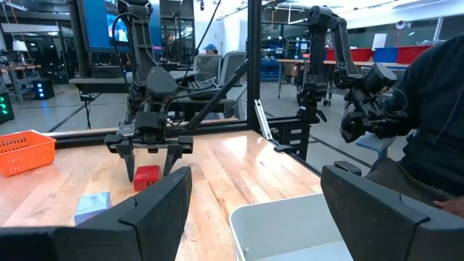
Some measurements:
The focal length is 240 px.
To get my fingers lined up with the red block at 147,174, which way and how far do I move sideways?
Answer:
Something like 0.182 m left.
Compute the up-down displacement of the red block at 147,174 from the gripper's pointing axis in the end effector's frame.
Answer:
It's 0.180 m down.
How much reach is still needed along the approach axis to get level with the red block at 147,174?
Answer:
0.310 m or so.
